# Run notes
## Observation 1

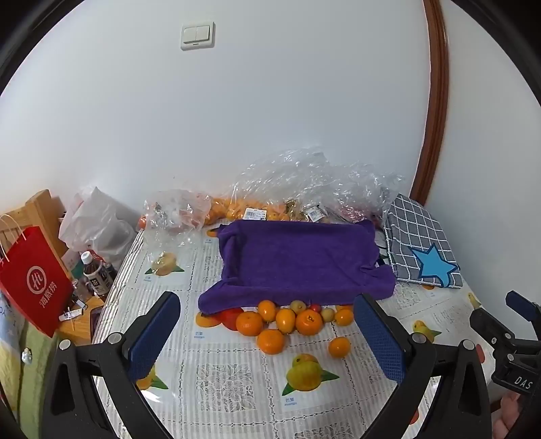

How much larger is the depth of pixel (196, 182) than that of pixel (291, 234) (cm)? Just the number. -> 8.5
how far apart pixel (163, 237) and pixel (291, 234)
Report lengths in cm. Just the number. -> 30.3
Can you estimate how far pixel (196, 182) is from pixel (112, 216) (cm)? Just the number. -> 27.7
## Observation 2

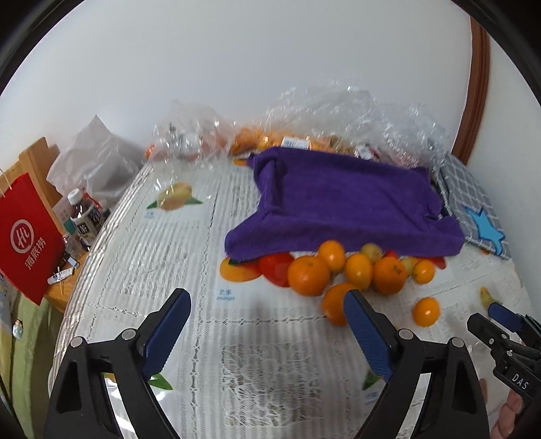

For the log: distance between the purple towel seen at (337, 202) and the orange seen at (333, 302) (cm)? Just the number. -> 18.1
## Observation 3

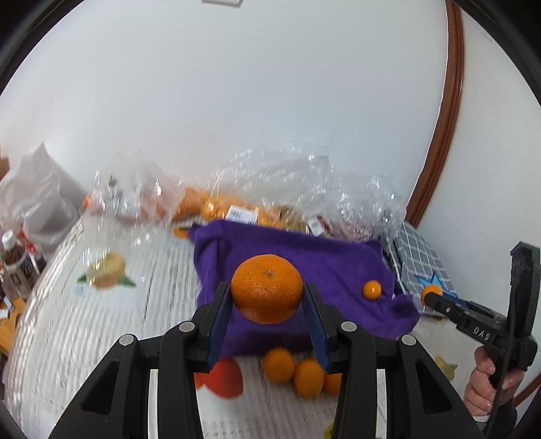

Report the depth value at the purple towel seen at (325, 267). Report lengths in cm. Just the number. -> 36.8
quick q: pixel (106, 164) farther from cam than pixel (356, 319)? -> yes
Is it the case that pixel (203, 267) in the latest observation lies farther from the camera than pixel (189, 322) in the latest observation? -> yes
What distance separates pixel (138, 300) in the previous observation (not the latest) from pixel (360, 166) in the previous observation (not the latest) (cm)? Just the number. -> 42.4
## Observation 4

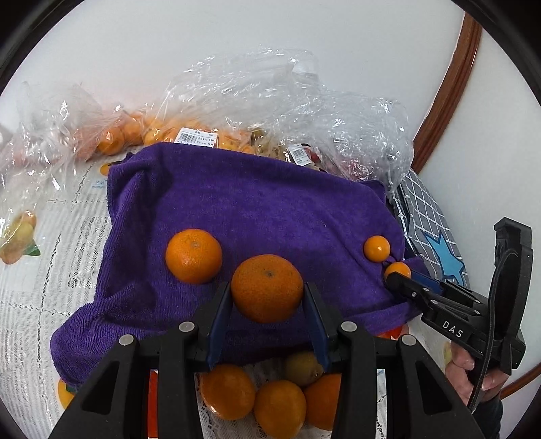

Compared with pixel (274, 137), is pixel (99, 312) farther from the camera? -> no
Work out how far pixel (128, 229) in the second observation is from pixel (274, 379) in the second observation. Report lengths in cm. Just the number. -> 26.0
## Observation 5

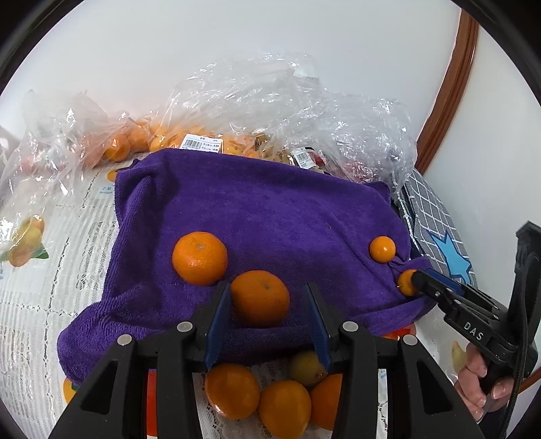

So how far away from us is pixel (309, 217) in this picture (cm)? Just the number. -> 25.0
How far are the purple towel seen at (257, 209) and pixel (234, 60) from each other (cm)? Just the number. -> 24.4
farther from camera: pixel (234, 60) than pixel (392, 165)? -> no
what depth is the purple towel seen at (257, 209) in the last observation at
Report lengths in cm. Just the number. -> 23.2
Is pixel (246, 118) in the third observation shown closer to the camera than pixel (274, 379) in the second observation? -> no
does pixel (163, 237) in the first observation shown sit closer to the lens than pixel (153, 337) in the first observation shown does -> no
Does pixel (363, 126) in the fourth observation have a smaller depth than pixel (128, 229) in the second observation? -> no
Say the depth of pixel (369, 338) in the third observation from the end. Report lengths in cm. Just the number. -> 6.8
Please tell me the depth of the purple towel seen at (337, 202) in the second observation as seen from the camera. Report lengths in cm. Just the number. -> 30.5
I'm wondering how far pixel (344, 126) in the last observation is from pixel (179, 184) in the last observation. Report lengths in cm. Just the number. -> 29.9
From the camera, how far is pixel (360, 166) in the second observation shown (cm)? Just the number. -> 37.0
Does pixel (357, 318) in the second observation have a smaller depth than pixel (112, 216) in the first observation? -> yes
